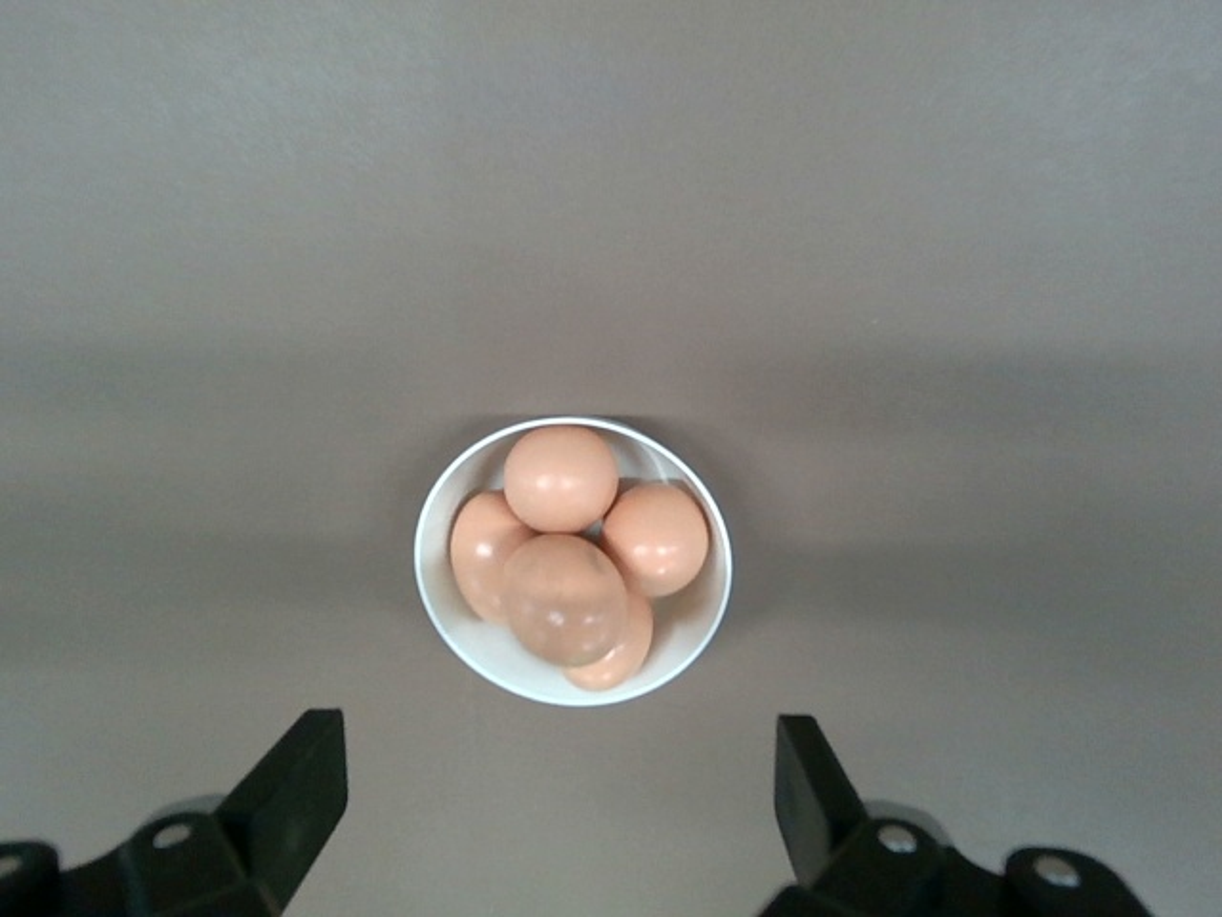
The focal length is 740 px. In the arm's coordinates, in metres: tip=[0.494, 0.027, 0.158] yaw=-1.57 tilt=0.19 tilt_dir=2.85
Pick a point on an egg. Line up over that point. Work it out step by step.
Egg: at (562, 478)
Where the gripper would land: (596, 554)
Error right in the picture: about -0.013 m
Error up in the picture: about 0.023 m
Picture right, in the arm's axes = (cos(yaw), sin(yaw)) = (cos(-1.57), sin(-1.57)) = (0.001, -1.000)
Picture up, in the arm's axes = (-sin(yaw), cos(yaw)) = (1.000, 0.001)
Move = error right * picture right + error up * picture up = -0.013 * (0.001, -1.000) + 0.023 * (1.000, 0.001) = (0.023, 0.013) m
Goal = tip + move = (0.494, 0.027) + (0.023, 0.013) = (0.517, 0.040) m
Distance to move = sqrt(0.023^2 + 0.013^2) = 0.026 m
Lined up already (within 0.02 m)? 0.026 >= 0.02, so no
